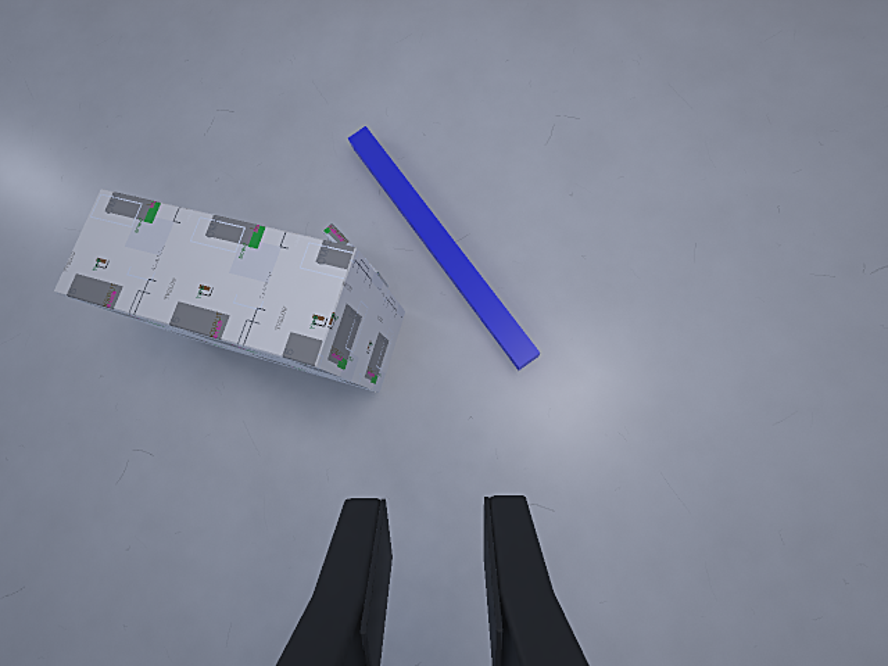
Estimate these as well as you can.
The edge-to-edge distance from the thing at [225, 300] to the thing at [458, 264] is 4.6 centimeters.
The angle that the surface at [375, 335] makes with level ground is 90 deg.
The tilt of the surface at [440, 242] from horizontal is 0 deg.
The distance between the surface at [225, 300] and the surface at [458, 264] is 17.9 centimeters.
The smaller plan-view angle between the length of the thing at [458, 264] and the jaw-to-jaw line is 57 deg.
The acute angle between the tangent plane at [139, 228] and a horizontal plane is 0 deg.
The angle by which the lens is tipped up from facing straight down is 15 deg.
